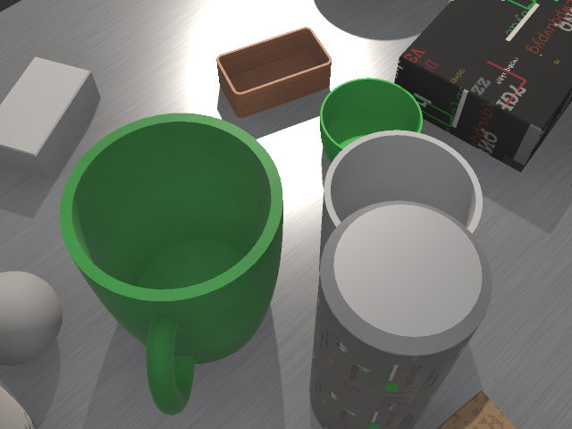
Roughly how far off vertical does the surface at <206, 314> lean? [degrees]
~1°

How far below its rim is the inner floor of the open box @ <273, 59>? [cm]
~2.0 cm

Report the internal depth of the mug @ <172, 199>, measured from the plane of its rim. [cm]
~8.9 cm

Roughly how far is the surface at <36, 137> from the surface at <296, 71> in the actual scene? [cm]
~16.1 cm

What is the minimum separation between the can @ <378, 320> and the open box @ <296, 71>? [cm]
~15.4 cm

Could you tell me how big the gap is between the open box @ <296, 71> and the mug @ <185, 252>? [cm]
~8.0 cm

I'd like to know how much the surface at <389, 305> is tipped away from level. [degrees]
~0°

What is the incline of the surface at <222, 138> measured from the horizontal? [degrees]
~90°

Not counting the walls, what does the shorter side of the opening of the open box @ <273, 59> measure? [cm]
~3.1 cm

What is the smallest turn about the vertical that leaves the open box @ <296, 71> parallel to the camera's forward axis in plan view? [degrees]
~66°

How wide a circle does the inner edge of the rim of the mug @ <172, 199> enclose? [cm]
~7.8 cm

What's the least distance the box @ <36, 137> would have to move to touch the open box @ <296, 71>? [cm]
~7.3 cm

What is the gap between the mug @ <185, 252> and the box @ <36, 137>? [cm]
~7.6 cm

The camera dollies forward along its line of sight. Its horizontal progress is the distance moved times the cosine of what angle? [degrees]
~59°

